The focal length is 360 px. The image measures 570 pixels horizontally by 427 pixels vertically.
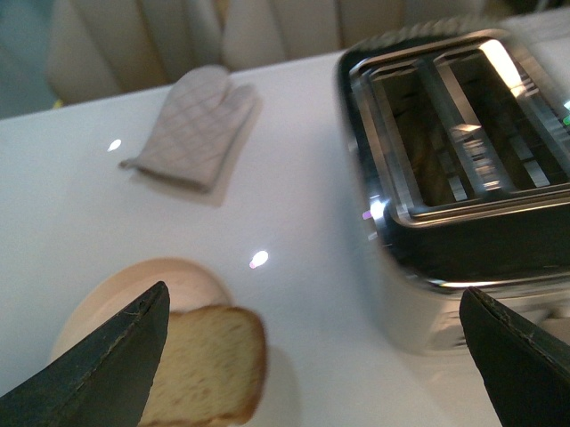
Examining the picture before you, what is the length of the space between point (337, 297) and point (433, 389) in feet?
0.386

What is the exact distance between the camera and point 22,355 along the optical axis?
1.395ft

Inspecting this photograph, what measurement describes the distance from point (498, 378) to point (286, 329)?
0.293m

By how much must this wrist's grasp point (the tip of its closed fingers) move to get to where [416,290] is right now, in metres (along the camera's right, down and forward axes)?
(0.065, 0.018, 0.095)

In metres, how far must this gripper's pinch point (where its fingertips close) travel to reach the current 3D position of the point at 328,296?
0.281

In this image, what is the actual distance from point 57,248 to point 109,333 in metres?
0.510

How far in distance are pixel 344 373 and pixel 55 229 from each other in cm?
45.6

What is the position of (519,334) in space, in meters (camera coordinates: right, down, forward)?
(0.052, 0.026, 0.078)

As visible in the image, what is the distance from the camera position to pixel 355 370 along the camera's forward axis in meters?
0.333

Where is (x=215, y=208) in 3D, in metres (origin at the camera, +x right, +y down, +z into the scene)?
(-0.092, -0.011, 0.467)

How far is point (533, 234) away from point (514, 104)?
0.350ft

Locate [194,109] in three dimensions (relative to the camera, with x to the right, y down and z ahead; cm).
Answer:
(-13.3, -15.9, 52.3)

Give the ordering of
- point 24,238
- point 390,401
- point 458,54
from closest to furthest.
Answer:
point 458,54
point 390,401
point 24,238

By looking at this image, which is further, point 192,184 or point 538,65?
point 192,184

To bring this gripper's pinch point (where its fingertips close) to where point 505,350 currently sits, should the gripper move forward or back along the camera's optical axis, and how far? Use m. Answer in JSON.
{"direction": "back", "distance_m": 0.018}

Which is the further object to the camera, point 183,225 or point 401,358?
point 183,225

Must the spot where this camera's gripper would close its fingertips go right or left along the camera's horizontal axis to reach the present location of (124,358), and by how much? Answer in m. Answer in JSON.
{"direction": "left", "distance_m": 0.043}

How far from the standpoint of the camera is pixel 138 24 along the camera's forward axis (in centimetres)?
81.1

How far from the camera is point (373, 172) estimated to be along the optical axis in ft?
0.767

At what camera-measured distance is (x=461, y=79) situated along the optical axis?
0.967ft

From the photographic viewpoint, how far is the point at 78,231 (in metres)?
0.506

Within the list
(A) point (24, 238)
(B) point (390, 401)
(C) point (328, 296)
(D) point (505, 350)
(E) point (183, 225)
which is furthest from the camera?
(A) point (24, 238)

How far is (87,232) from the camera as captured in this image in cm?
50.1

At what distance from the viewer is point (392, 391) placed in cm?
31.8

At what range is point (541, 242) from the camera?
17.7 centimetres

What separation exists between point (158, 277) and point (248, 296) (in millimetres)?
116

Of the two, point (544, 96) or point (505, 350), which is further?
point (544, 96)
